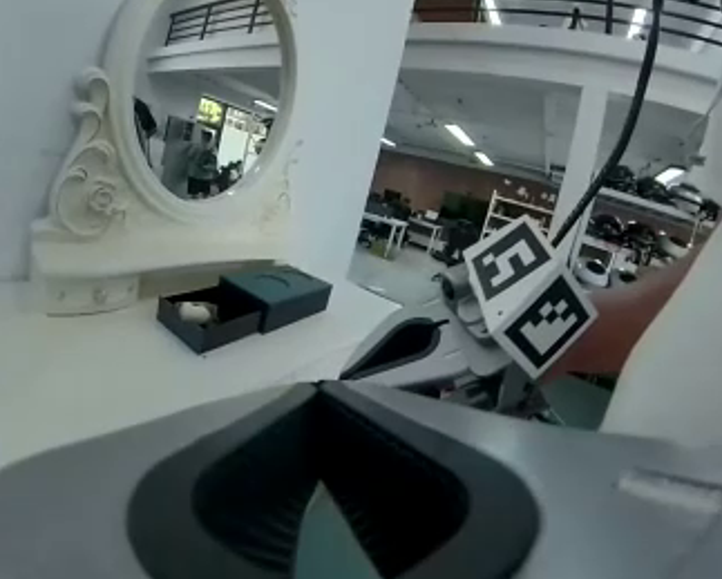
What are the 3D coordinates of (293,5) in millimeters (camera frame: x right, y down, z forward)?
(-175, -839, 766)

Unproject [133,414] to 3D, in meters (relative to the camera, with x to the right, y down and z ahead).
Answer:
(-0.293, 0.179, 0.384)

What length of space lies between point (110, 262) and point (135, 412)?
315 millimetres

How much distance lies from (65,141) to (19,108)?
0.114 m

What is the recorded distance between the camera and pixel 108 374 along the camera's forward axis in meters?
0.420

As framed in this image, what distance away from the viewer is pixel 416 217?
5785mm

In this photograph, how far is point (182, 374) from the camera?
498 mm

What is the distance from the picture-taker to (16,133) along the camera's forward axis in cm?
37.7

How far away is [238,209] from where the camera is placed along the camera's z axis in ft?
3.001

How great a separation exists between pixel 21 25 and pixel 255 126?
681 mm

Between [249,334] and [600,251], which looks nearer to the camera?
[249,334]

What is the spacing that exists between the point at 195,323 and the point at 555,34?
3.597 m

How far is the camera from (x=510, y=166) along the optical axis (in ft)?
17.296

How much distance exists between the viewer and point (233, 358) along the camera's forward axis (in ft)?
1.965

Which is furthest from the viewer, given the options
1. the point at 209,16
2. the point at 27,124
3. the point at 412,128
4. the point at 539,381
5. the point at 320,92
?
the point at 412,128

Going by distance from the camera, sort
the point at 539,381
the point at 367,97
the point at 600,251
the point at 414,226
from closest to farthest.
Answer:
the point at 539,381 < the point at 367,97 < the point at 600,251 < the point at 414,226

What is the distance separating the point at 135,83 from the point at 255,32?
42.6cm

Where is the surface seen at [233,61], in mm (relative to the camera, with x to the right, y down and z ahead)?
(-340, -625, 746)

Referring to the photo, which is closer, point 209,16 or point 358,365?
point 358,365

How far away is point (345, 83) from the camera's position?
116.9cm

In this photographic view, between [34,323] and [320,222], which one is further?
[320,222]

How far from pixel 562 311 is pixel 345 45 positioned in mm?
1284

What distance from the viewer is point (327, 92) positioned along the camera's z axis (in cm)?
109.3
